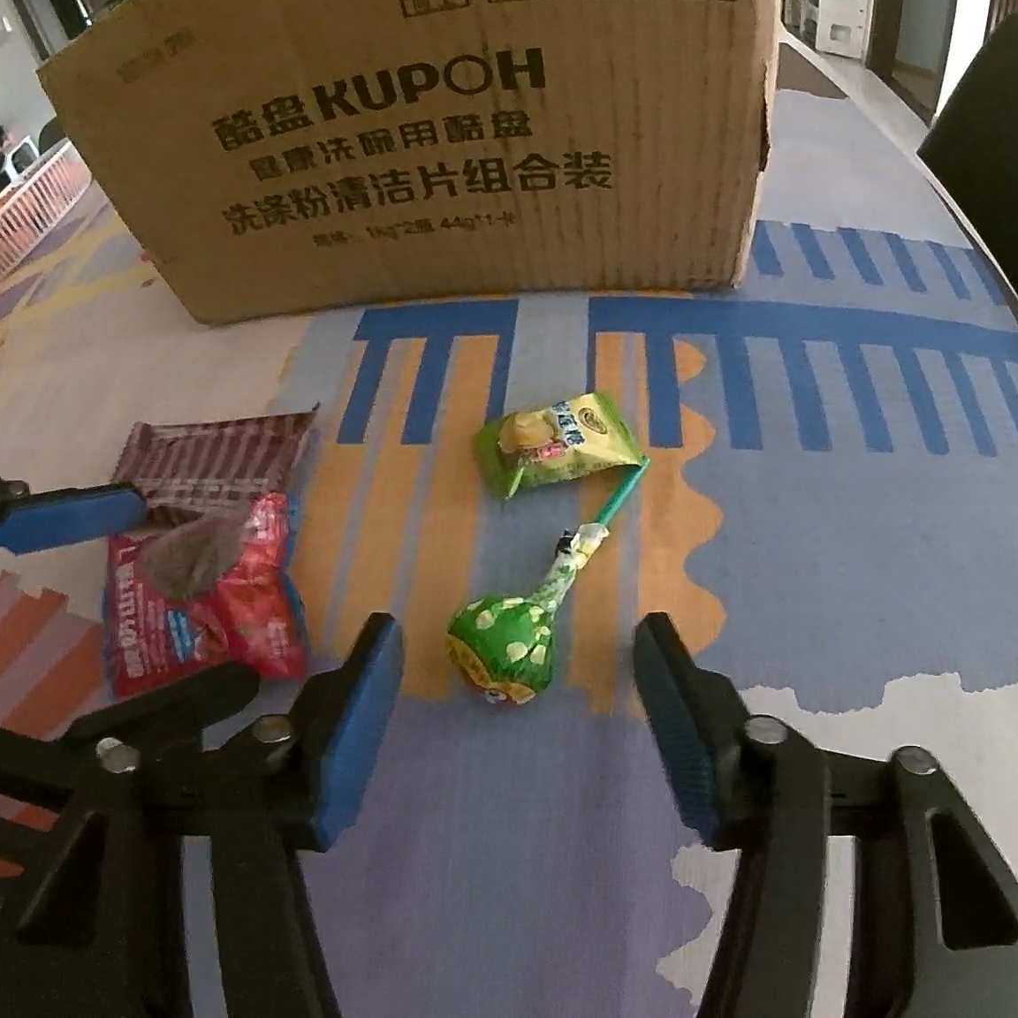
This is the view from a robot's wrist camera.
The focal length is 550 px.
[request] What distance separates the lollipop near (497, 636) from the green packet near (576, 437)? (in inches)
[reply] 2.3 in
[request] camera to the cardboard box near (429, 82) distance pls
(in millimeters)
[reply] 115 mm
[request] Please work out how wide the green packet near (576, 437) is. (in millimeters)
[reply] 20 mm
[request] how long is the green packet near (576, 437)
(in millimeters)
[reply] 43 mm
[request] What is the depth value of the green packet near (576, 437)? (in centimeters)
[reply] 14.2 cm
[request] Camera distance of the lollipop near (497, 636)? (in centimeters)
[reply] 11.0 cm
